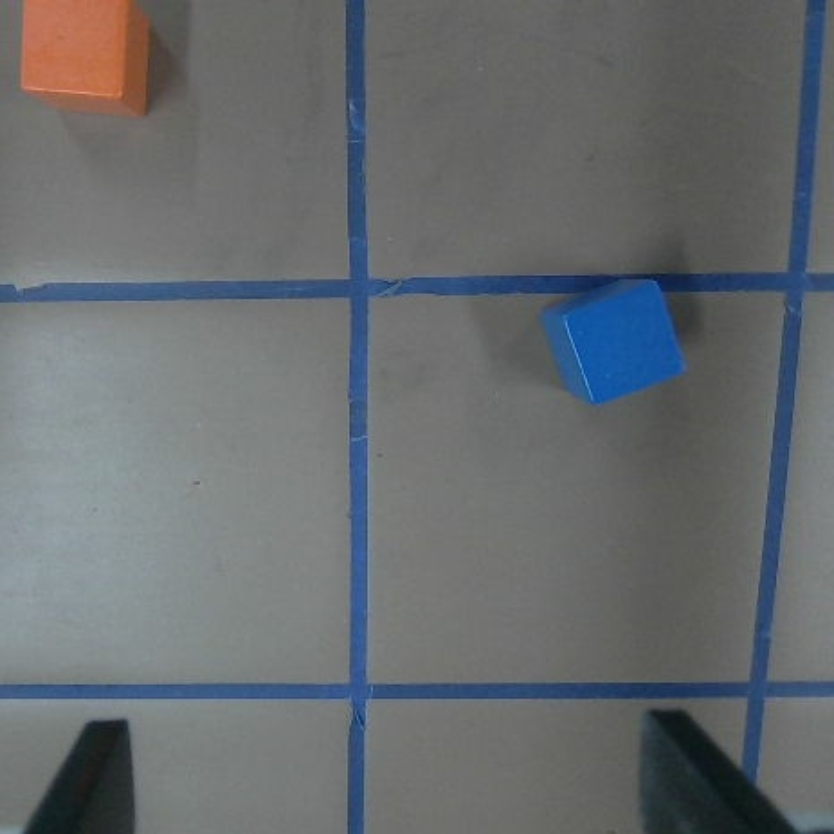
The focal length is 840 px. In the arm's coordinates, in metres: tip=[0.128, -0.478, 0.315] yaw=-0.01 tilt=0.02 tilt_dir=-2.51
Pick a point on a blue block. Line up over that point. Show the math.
Blue block: pixel (609, 334)
Where the gripper would land: (352, 472)
Gap right in the image ≈ 0.125 m
Gap up in the image ≈ 0.074 m
Image right, in the arm's axes = (cos(yaw), sin(yaw)) = (cos(-0.01), sin(-0.01)) = (1.000, -0.010)
Image up, in the arm's axes = (-sin(yaw), cos(yaw)) = (0.010, 1.000)
Move = gap right × image right + gap up × image up = 0.125 × (1.000, -0.010) + 0.074 × (0.010, 1.000) = (0.126, 0.073) m
New position = tip + move = (0.128, -0.478) + (0.126, 0.073) = (0.254, -0.405) m
Distance to move = √(0.126² + 0.073²) = 0.146 m
Lined up already (within 0.02 m)? 0.146 ≥ 0.02, so no
